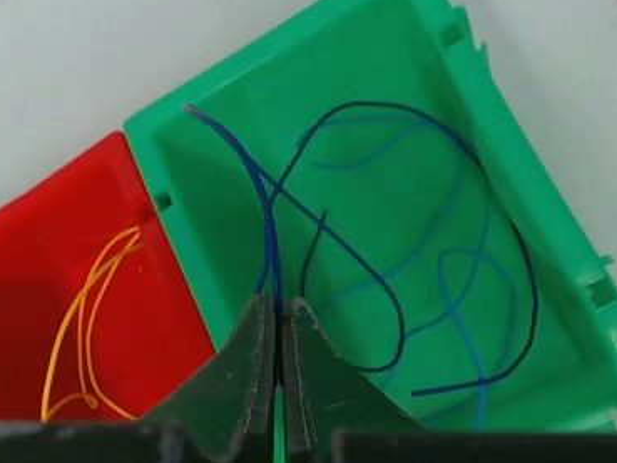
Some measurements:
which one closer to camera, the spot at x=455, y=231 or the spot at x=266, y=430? the spot at x=266, y=430
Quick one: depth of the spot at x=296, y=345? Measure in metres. approximately 0.11 meters
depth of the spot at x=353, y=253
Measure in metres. approximately 0.28 meters
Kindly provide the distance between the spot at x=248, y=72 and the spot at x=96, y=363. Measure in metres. approximately 0.18 meters
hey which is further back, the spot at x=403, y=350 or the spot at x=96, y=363 the spot at x=96, y=363
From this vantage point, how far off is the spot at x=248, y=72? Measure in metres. approximately 0.22 meters
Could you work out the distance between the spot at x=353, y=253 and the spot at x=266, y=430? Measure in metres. approximately 0.21 meters
